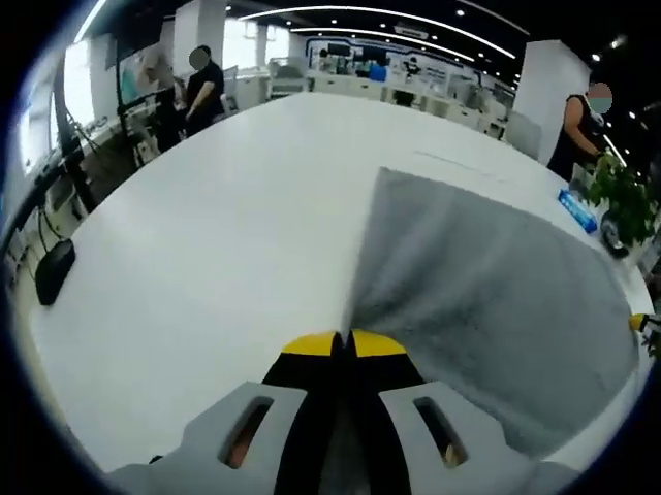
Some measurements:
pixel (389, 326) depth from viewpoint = 12.2 cm.
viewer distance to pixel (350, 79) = 202.2 cm.
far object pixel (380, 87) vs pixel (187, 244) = Pixel (380, 87).
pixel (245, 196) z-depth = 22.5 cm.
